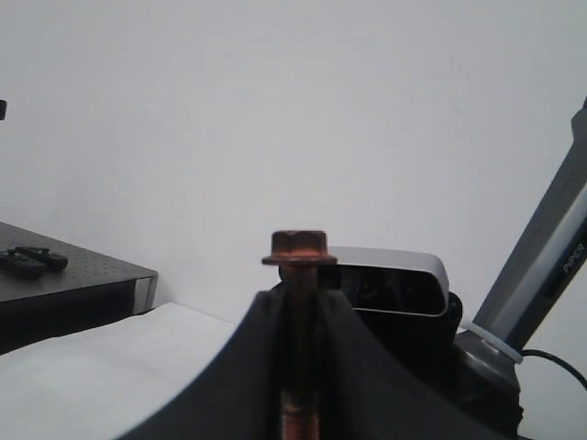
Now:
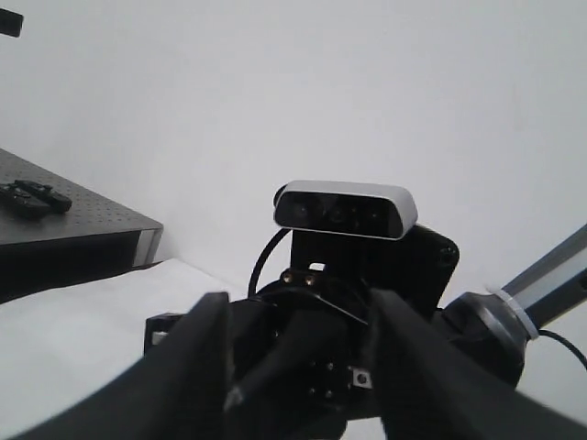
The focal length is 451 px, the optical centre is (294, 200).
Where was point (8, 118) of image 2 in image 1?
[9, 194]
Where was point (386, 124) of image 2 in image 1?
[346, 148]
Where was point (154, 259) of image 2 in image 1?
[153, 305]
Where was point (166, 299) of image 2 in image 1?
[161, 338]
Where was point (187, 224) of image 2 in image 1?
[179, 268]
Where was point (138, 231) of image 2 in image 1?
[133, 280]
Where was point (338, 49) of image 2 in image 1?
[294, 89]
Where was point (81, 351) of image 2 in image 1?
[76, 388]
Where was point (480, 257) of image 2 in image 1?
[452, 259]
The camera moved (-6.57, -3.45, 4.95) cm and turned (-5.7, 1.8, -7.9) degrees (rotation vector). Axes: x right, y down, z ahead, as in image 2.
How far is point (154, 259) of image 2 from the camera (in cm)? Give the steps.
Match in image 1: (153, 305)
Lens distortion: small
Corrected for the turn = (153, 305) rotated by (5.7, -1.8, 7.9) degrees = (130, 239)
Parallax in x = 130 − 154 = -24 px
Pixels from centre = 130 − 294 = -164 px
Depth = (focal length × move right − pixels from centre × move ahead) ÷ parallax = (451 × (-6.57) − (-164) × 4.95) ÷ (-24) = (-2963.07 − (-811.8)) ÷ (-24) = -2151.27 ÷ (-24) = 89.6 cm
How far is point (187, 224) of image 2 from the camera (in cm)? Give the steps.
Match in image 1: (179, 268)
Lens distortion: small
Corrected for the turn = (179, 268) rotated by (5.7, -1.8, 7.9) degrees = (160, 206)
Parallax in x = 160 − 187 = -27 px
Pixels from centre = 160 − 294 = -134 px
Depth = (focal length × move right − pixels from centre × move ahead) ÷ parallax = (451 × (-6.57) − (-134) × 4.95) ÷ (-27) = (-2963.07 − (-663.3)) ÷ (-27) = -2299.77 ÷ (-27) = 85.2 cm
